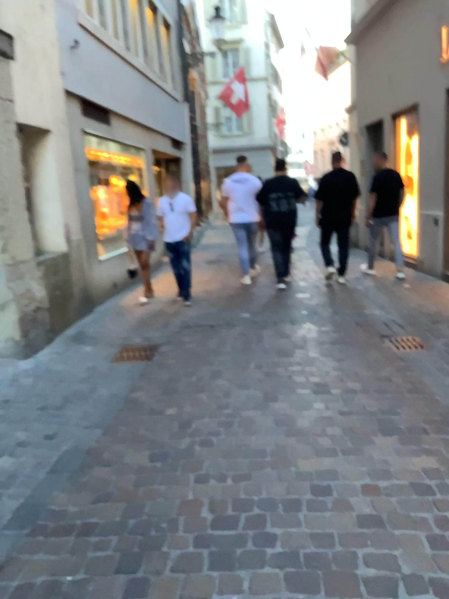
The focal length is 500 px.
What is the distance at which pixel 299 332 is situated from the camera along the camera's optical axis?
443cm

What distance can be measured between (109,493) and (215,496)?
502 mm

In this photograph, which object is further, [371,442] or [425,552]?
[371,442]

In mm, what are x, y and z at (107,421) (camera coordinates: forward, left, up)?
(3146, 725, -802)

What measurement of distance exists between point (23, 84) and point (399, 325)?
13.0 ft

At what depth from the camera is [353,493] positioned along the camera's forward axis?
2193mm

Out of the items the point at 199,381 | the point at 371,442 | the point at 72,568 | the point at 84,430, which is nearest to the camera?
the point at 72,568

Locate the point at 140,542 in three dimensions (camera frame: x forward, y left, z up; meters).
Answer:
(1.97, 0.33, -0.98)

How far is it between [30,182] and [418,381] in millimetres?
3692

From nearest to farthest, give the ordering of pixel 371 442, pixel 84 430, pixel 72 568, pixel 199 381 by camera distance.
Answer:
pixel 72 568 → pixel 371 442 → pixel 84 430 → pixel 199 381

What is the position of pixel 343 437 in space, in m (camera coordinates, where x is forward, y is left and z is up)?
(2.71, -0.65, -0.78)

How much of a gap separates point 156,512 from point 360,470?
966 mm

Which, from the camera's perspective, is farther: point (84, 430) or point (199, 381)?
point (199, 381)

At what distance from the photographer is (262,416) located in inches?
119

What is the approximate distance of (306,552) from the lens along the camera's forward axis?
6.00 ft

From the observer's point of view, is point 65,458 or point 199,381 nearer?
point 65,458

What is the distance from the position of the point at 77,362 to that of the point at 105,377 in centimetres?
47

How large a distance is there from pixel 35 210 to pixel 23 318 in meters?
1.01

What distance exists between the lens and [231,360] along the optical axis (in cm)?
401

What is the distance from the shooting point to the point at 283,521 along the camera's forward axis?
2.03 m

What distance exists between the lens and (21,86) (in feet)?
14.4

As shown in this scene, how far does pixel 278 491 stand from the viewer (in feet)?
7.38

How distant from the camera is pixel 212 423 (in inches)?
117
